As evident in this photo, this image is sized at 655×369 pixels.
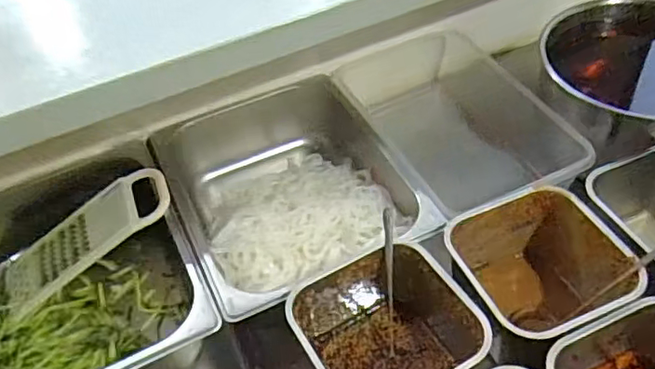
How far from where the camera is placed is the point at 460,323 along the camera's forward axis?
0.583m

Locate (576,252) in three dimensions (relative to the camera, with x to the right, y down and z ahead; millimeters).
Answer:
(279, 77, 658)

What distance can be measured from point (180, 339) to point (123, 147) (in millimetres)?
332

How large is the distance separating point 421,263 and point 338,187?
0.186 m

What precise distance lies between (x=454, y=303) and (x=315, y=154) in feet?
1.181

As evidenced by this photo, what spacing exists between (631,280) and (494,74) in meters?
0.400

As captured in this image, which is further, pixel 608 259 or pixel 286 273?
pixel 286 273

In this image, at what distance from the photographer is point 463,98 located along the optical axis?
0.910 metres

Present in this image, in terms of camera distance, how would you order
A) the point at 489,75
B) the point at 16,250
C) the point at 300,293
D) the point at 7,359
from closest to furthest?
the point at 300,293, the point at 7,359, the point at 16,250, the point at 489,75

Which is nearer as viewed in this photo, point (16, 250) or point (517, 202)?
point (517, 202)

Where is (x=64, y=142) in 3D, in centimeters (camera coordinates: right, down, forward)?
(-33.1, -5.3, 73.7)

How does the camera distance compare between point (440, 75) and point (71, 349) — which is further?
point (440, 75)

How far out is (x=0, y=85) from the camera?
0.641m

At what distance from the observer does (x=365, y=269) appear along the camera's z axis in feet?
2.034

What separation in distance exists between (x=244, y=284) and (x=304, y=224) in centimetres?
10.0

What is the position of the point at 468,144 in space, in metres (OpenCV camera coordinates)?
(0.214, -0.060, 0.891)

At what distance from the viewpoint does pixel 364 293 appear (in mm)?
635

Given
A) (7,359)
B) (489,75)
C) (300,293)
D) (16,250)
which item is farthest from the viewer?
(489,75)

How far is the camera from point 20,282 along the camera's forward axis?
0.729 metres

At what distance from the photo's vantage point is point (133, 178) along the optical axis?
726 mm

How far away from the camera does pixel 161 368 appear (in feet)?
2.047

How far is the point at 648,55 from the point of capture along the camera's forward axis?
81.6cm

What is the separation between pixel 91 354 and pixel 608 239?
56.4 centimetres
